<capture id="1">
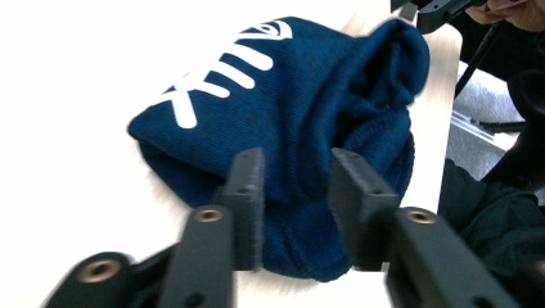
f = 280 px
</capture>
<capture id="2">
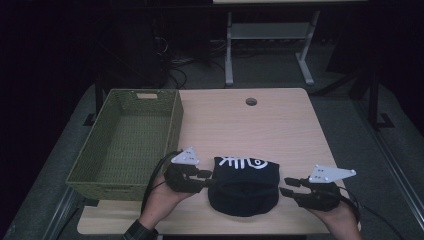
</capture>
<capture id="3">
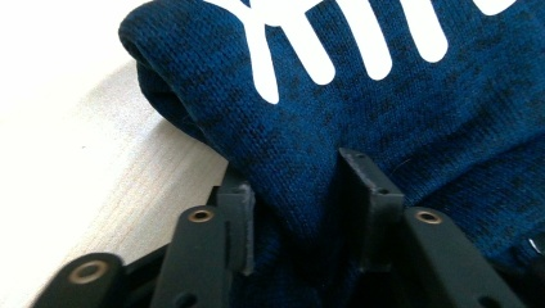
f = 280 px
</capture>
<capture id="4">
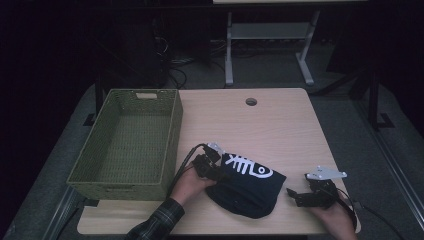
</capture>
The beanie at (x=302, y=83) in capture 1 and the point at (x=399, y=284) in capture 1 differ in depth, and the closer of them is the point at (x=399, y=284) in capture 1.
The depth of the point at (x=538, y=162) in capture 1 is 0.395 m.
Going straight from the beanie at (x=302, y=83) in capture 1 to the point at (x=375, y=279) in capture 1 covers 0.143 m.
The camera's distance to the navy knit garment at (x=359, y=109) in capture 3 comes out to 0.094 m.
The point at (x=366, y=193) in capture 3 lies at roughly 0.073 m from the camera.
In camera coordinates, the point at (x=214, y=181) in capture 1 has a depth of 0.187 m.
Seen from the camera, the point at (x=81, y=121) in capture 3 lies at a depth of 0.102 m.
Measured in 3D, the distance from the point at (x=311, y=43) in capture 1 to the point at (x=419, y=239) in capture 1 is 0.171 m.
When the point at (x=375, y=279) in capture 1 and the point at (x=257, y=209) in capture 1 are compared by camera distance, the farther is the point at (x=375, y=279) in capture 1.
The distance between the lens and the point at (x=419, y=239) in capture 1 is 0.061 m.
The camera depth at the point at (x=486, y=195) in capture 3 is 0.094 m.
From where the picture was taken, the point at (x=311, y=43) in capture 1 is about 0.200 m away.
